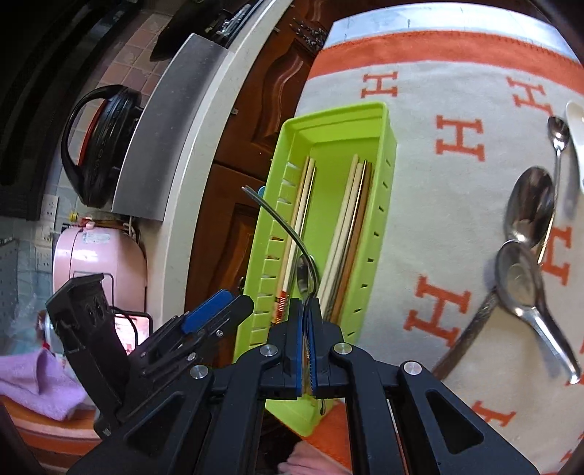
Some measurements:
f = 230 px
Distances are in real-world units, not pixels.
Prompt: Could you work out the distance between the point at (312, 194) and the point at (462, 173)? No need to be exact.
Response: The direct distance between the point at (312, 194) and the point at (462, 173) works out to 6 in.

Prompt: Could you work out the distance between the point at (395, 178) and the point at (160, 184)? No need to be exact.
Response: The direct distance between the point at (395, 178) and the point at (160, 184) works out to 13 in.

Prompt: Could you work out the distance between the point at (447, 350) and the point at (434, 173)? No need to be exact.
Response: The direct distance between the point at (447, 350) and the point at (434, 173) works out to 6 in.

Prompt: Is the point at (395, 178) located more distant from the camera compared to the point at (447, 350)? Answer yes or no.
Response: yes

Prompt: Depth reading at the point at (462, 173)? No need to be exact.
Response: The point at (462, 173) lies at roughly 6 in from the camera.

